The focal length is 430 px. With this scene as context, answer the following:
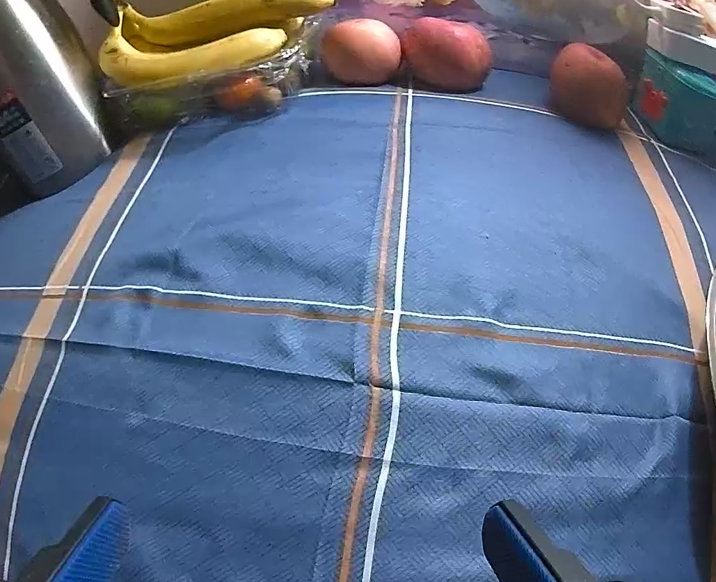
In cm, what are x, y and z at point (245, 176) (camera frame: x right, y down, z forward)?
(-7.8, -8.5, 29.6)

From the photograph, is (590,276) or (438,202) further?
(438,202)

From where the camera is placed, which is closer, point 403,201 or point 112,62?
point 403,201

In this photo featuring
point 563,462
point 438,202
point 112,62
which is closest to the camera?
point 563,462

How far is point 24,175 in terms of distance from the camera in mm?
299

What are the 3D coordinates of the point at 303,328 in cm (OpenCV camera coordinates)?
(-2.8, 1.9, 22.1)

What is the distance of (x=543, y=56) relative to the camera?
1.218 ft

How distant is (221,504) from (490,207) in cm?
23.4

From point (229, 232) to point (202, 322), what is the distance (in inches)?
2.60

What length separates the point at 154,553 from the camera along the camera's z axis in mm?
153

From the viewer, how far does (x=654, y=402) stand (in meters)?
0.188

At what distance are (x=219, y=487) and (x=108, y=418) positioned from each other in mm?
78

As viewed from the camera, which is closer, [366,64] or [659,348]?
[659,348]

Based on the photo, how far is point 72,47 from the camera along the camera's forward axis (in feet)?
0.900

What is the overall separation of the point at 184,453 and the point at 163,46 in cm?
36.1

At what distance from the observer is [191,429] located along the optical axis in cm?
19.0

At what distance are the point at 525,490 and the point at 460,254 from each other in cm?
13.4

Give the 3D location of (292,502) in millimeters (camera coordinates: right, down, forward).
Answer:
(-28, 92, 169)

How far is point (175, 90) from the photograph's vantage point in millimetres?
318

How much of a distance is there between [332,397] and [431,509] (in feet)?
0.230

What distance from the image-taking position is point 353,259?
0.244 meters

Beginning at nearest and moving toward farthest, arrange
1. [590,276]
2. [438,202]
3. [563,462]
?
[563,462]
[590,276]
[438,202]

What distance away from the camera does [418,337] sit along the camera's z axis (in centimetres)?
21.6
